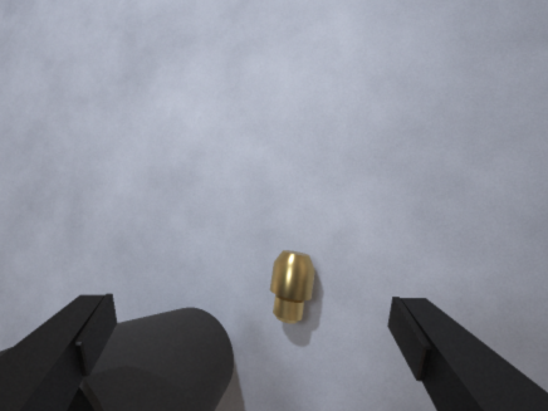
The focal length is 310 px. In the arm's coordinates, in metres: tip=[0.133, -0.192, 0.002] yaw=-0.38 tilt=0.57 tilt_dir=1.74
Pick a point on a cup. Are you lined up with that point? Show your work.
Cup: pixel (156, 366)
Where the gripper would land: (293, 276)
Error right in the image ≈ -0.044 m
Error up in the image ≈ -0.030 m
Image right, in the arm's axes = (cos(yaw), sin(yaw)) = (cos(-0.38), sin(-0.38)) = (0.929, -0.371)
Image up, in the arm's axes = (-sin(yaw), cos(yaw)) = (0.371, 0.929)
Move = error right × image right + error up × image up = -0.044 × (0.929, -0.371) + (-0.030) × (0.371, 0.929) = (-0.052, -0.012) m
New position = tip + move = (0.133, -0.192) + (-0.052, -0.012) = (0.081, -0.204) m
Distance to move = √((-0.052)² + (-0.012)²) = 0.053 m
Lined up (within 0.02 m)? 0.053 ≥ 0.02, so no
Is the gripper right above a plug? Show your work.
Plug: pixel (292, 284)
Where the gripper would land: (293, 276)
Error right in the image ≈ 0.000 m
Error up in the image ≈ -0.004 m
Image right, in the arm's axes = (cos(yaw), sin(yaw)) = (cos(-0.38), sin(-0.38)) = (0.929, -0.371)
Image up, in the arm's axes = (-sin(yaw), cos(yaw)) = (0.371, 0.929)
Move = error right × image right + error up × image up = 0.000 × (0.929, -0.371) + (-0.004) × (0.371, 0.929) = (-0.001, -0.004) m
New position = tip + move = (0.133, -0.192) + (-0.001, -0.004) = (0.132, -0.196) m
Distance to move = √((-0.001)² + (-0.004)²) = 0.004 m
Lined up (within 0.02 m)? 0.004 < 0.02, so yes
